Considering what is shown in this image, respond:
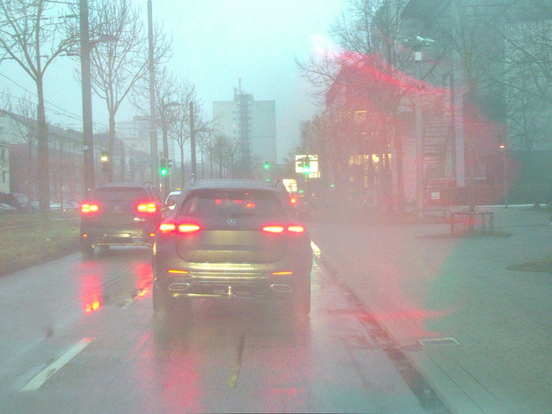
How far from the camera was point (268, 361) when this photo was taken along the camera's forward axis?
42.0ft

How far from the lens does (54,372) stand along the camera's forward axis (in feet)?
31.8

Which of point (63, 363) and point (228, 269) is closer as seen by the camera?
point (63, 363)

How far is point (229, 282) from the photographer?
42.3 ft

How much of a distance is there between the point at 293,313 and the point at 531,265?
8.08 metres

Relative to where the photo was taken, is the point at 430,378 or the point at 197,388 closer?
the point at 430,378

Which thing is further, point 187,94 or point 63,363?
point 187,94

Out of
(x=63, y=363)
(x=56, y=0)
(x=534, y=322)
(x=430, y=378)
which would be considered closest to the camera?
(x=430, y=378)

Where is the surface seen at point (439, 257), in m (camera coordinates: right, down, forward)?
(3.23, 1.00, 23.44)

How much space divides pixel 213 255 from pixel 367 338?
1.89 metres

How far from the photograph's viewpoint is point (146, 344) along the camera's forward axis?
12.8 m

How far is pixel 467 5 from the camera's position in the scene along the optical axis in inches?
1284

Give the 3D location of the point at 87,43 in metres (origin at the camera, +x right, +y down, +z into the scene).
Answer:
(-5.43, -4.68, 34.11)

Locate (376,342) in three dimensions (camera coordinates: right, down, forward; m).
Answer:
(1.08, 1.45, 12.76)

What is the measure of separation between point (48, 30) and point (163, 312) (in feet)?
70.4

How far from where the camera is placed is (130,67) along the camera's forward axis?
1793 inches

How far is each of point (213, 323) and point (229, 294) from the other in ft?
1.18

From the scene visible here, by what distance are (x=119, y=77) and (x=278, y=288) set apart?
1326 inches

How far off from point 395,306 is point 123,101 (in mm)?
32258

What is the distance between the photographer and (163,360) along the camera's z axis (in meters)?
12.9

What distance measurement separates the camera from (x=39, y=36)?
3419 centimetres

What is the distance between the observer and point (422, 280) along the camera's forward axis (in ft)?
59.9

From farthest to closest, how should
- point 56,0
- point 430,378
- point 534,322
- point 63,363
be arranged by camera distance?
point 56,0 > point 534,322 > point 63,363 > point 430,378
